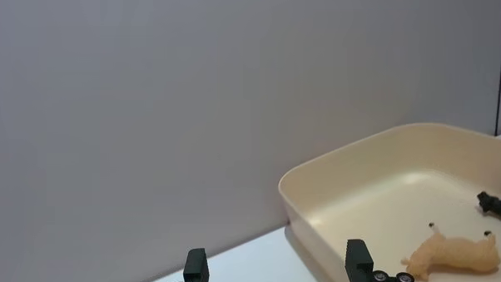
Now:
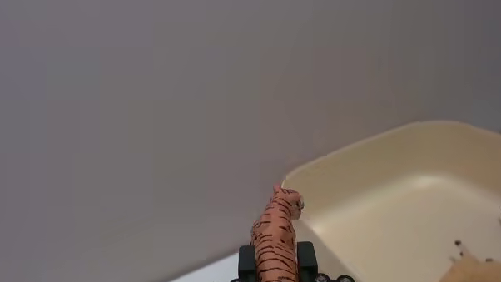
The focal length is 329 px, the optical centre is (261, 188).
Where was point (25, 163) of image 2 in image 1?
[73, 167]
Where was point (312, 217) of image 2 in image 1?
[309, 211]
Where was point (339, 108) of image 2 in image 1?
[328, 116]
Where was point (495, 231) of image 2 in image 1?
[471, 216]
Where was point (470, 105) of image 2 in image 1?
[455, 108]
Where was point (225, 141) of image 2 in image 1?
[229, 146]
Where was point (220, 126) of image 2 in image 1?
[224, 134]
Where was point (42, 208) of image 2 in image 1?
[85, 203]
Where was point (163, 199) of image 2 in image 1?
[179, 196]
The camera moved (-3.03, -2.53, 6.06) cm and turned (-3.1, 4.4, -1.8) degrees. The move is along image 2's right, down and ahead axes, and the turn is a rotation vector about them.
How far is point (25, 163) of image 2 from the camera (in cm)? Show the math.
Match in image 1: (73, 167)
Lens distortion: small
Without the rotation = (73, 167) rotated by (3.1, -4.4, 1.8) degrees = (38, 141)
Parallax in y = 141 - 163 = -22 px
Pixels from centre = 141 - 188 = -47 px
Depth = (focal length * move down - pixels from centre * move ahead) / parallax = (329 * (-2.53) - (-47) * 6.06) / (-22) = (-832.37 - (-284.82)) / (-22) = -547.55 / (-22) = 24.9 cm
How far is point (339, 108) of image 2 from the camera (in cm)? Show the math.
Match in image 1: (328, 116)
Lens distortion: small
Without the rotation = (328, 116) rotated by (3.1, -4.4, 1.8) degrees = (305, 100)
Parallax in x = 305 - 339 = -34 px
Pixels from centre = 305 - 261 = 44 px
Depth = (focal length * move right - pixels from centre * move ahead) / parallax = (329 * (-3.03) - 44 * 6.06) / (-34) = (-996.87 - 266.64) / (-34) = -1263.51 / (-34) = 37.2 cm
